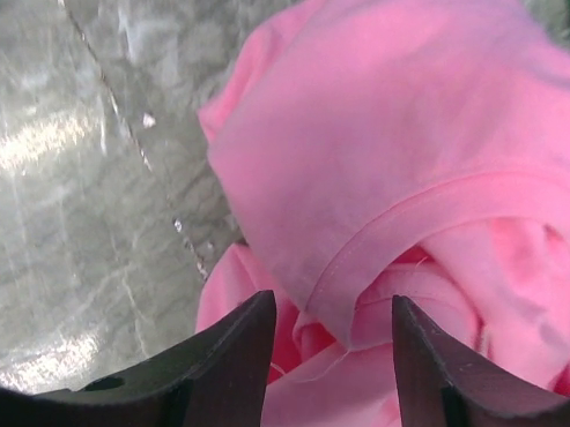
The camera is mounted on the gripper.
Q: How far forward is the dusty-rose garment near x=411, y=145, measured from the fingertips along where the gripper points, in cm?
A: 5.4 centimetres.
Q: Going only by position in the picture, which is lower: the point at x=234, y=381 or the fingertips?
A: The point at x=234, y=381.
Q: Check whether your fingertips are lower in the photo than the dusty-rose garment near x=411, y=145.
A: Yes.
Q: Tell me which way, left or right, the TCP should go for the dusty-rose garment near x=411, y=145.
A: Right.
